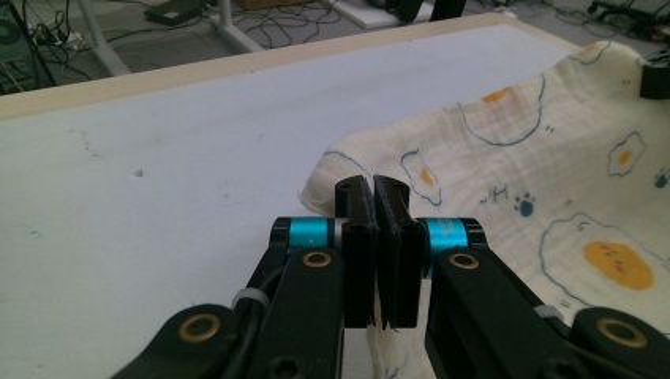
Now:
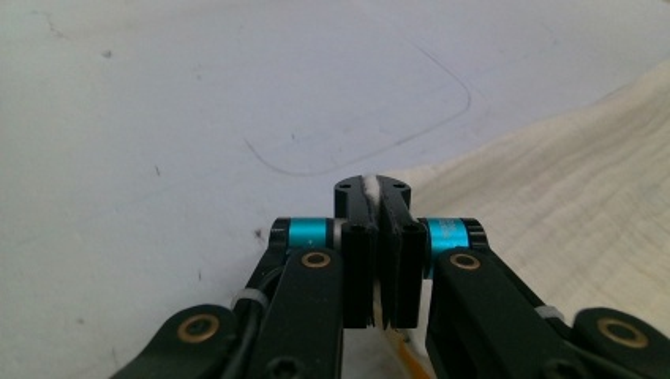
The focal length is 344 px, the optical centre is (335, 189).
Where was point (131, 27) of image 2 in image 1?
[159, 141]
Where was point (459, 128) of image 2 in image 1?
hidden
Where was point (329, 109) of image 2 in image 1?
hidden
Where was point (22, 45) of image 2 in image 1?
[60, 167]
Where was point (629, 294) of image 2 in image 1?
out of view
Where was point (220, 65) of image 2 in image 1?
[244, 180]
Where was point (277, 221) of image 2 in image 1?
on the gripper
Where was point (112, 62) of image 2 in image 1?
[144, 182]
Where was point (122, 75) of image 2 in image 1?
[153, 195]
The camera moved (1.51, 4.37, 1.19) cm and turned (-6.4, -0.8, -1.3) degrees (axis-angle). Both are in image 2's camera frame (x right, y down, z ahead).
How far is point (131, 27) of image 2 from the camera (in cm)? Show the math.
Same point in image 1: (159, 141)
Lens distortion: small
Without the rotation = (159, 141) rotated by (6.4, 0.8, 1.3) degrees = (163, 97)
Shift in y = 97 - 27 = 70 px
Pixels from centre = 97 - 189 = -92 px
Depth = (focal length × move down - pixels from centre × move ahead) / shift = (344 × 4.37 - (-92) × 1.19) / 70 = (1503.28 - (-109.48)) / 70 = 1612.76 / 70 = 23.0 cm
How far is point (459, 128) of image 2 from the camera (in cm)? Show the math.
Same point in image 1: hidden, so can't triangulate
Depth by eye ≈ 19.8 cm
